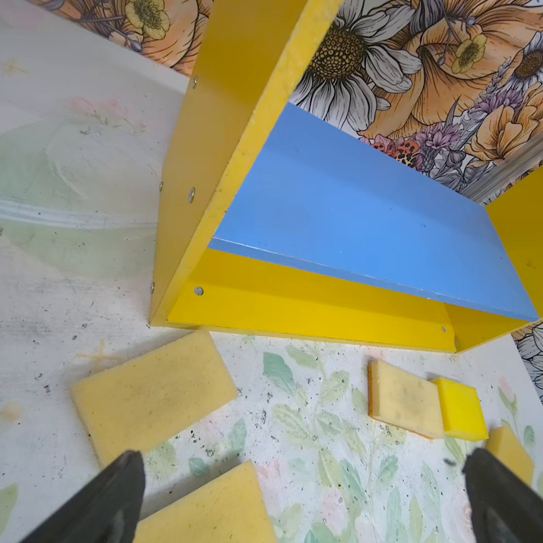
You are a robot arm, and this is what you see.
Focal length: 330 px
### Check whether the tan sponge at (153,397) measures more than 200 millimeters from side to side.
no

